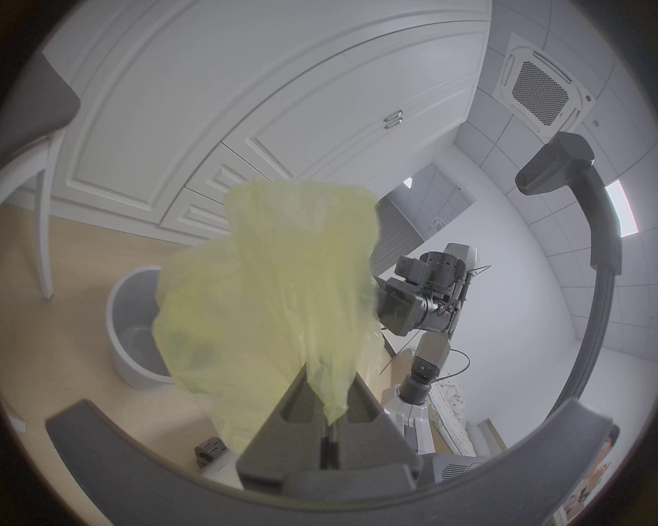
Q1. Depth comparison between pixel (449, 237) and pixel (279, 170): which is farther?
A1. Pixel (449, 237)

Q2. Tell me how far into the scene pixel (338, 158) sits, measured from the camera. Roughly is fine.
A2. Around 72 centimeters

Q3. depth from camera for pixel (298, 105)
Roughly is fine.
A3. Around 42 centimeters

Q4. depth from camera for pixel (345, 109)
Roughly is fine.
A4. Around 51 centimeters

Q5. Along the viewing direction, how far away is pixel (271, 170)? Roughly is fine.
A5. Around 59 centimeters

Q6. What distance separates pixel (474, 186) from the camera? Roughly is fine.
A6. Around 188 centimeters

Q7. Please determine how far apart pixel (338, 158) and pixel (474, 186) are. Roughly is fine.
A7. Around 235 centimeters

